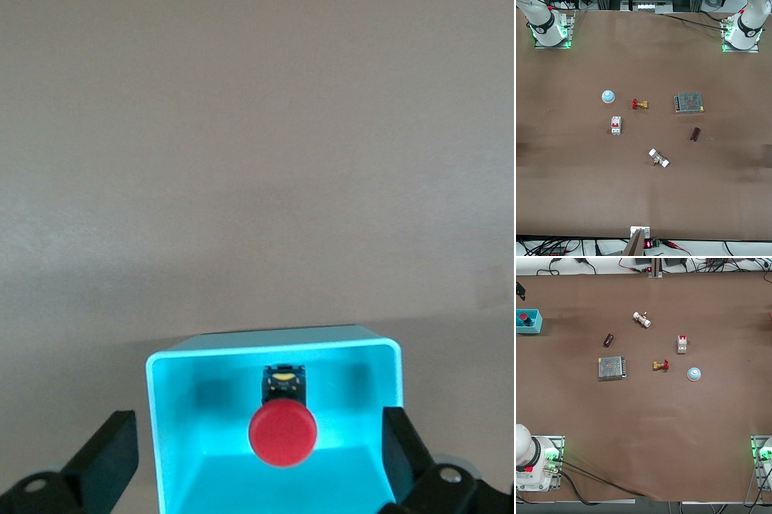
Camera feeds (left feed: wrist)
The box at (169, 427) sits on which side of the fingers, left or right? Format: JSON
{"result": "left"}
How far must the end effector move forward until its tips are level with the box at (169, 427) (centimeters)? Format: JSON
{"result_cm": 8.2}
